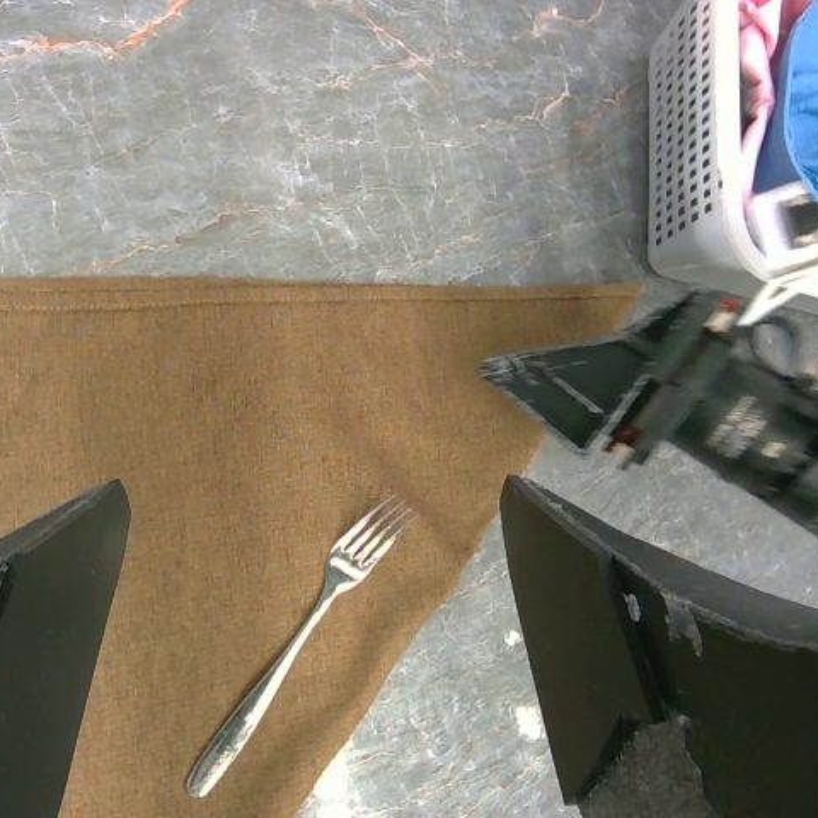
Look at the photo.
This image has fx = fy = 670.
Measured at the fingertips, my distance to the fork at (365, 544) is 26.1 centimetres.
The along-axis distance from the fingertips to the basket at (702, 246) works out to 27.0 centimetres.
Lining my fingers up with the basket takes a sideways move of 24.7 centimetres right.
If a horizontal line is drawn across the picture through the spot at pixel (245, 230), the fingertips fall below it.
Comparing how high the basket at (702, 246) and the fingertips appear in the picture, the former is higher.
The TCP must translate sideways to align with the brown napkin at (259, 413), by 3.3 centimetres left.
